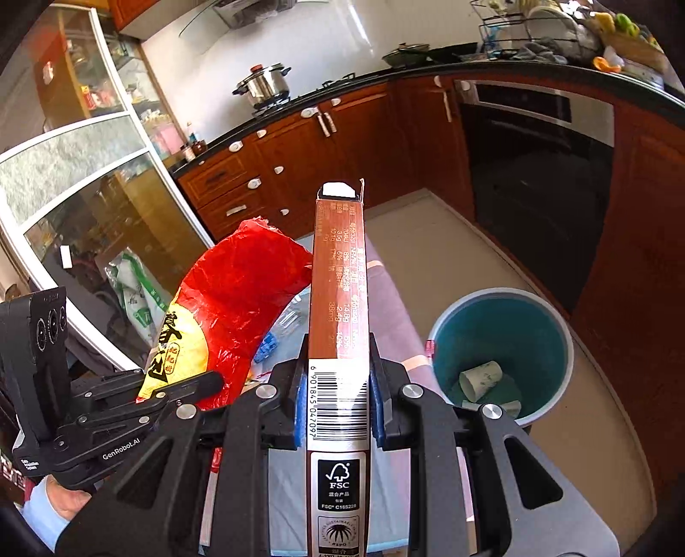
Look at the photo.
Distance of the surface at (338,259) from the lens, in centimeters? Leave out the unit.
11.4
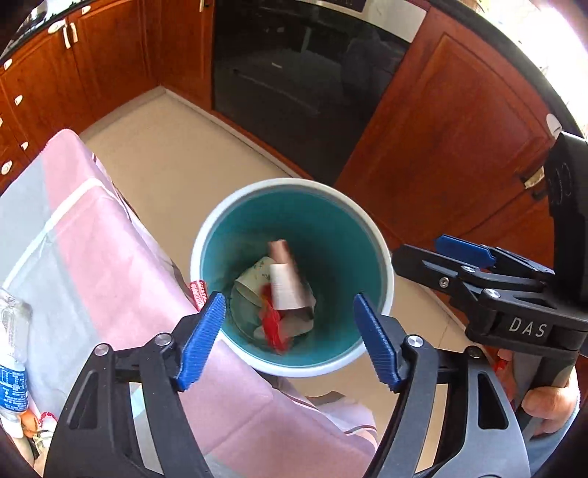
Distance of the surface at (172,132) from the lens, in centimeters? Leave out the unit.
85.0
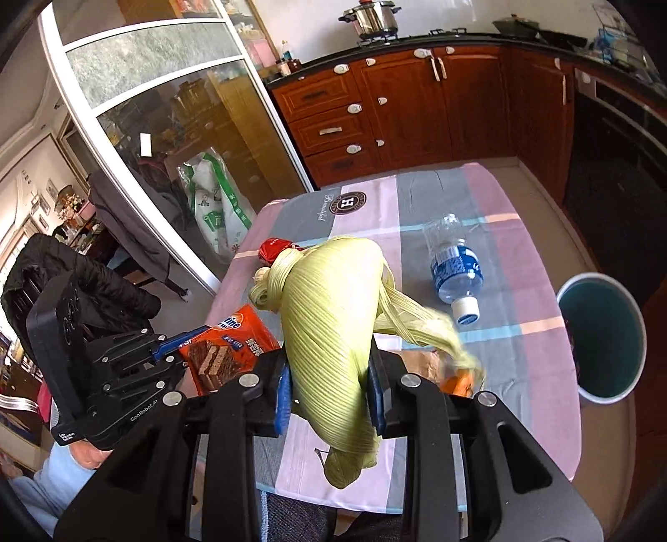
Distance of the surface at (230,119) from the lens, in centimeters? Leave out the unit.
85.1
